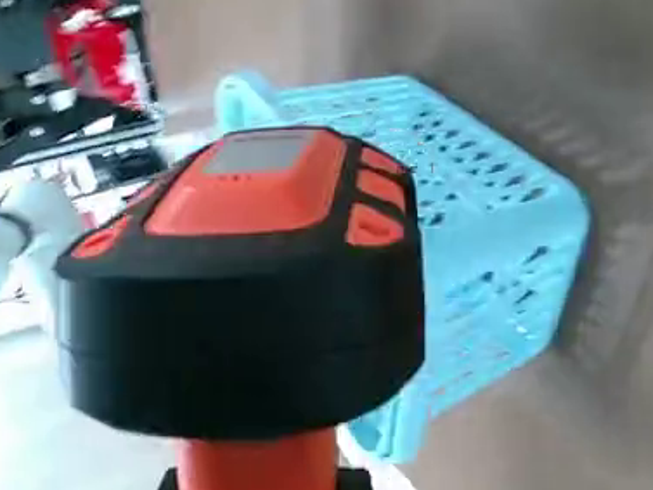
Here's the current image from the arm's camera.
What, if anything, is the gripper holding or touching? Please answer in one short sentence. The gripper is holding a black and orange-red handheld device that resembles a scanner.
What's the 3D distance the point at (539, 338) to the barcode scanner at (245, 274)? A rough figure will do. Roughly 35 centimeters.
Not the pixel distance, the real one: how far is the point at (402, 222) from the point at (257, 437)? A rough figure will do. roughly 5 centimeters
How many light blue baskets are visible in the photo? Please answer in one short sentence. There is one light blue basket visible.
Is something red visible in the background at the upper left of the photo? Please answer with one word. Yes
